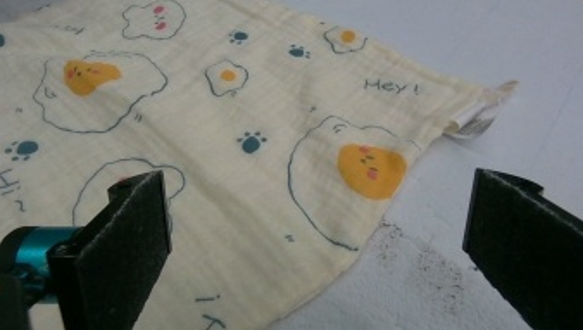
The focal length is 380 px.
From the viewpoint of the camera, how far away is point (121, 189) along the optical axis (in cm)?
8.6

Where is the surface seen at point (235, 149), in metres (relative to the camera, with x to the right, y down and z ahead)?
(-0.029, -0.008, 0.196)

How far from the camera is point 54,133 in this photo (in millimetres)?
201

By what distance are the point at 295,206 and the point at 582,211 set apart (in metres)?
0.133

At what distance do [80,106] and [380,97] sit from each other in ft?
0.582

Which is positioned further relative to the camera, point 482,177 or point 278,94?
point 278,94

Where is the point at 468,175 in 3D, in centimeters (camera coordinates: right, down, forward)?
(8.8, 0.5, 18.9)

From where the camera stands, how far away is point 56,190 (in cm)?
17.6

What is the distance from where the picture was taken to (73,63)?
24.2cm

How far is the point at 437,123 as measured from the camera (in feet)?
0.698

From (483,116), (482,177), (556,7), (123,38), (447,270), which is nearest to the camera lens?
(482,177)

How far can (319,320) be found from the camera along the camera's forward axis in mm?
141

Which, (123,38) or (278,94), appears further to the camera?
(123,38)

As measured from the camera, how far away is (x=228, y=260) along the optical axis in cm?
15.6

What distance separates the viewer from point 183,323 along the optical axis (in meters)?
0.138

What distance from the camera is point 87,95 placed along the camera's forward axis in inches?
8.72

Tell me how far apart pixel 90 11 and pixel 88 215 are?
0.648 feet

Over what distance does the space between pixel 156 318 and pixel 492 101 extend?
0.215m

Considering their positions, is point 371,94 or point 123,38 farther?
point 123,38

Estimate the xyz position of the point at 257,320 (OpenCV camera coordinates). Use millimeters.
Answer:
(-13, 59, 140)

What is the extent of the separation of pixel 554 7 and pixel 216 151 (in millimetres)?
289

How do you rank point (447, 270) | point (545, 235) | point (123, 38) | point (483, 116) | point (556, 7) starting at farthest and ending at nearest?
point (556, 7) → point (123, 38) → point (483, 116) → point (447, 270) → point (545, 235)

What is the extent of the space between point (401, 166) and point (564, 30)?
0.637 feet
